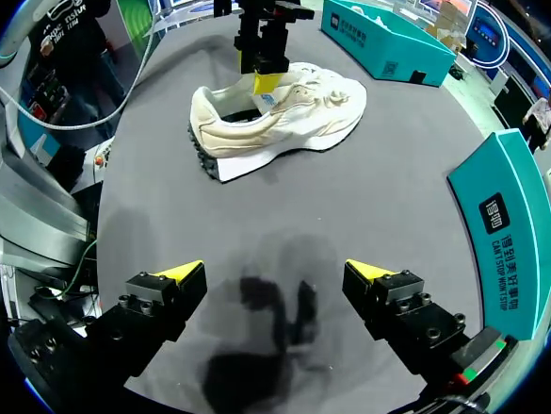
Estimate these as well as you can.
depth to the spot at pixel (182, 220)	10 inches
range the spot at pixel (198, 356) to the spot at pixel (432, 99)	29 inches
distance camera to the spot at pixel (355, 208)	10 inches
